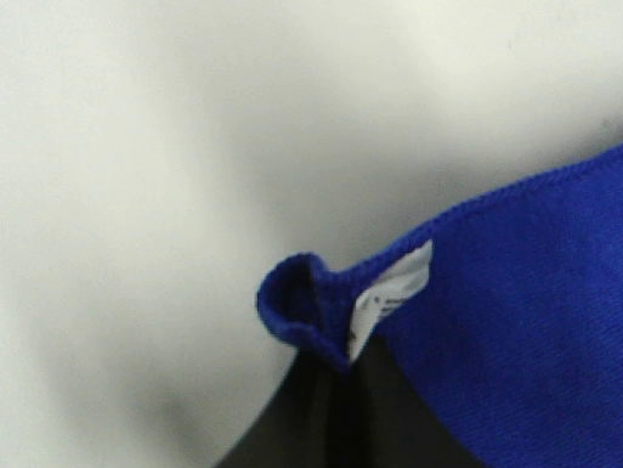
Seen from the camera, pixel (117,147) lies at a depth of 180 mm.
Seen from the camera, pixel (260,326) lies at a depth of 176 mm.
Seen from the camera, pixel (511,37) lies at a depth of 184 mm.
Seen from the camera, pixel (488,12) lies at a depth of 185 mm.
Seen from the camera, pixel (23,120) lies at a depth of 181 mm.
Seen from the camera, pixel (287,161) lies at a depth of 180 mm.
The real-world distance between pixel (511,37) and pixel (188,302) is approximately 127 mm.
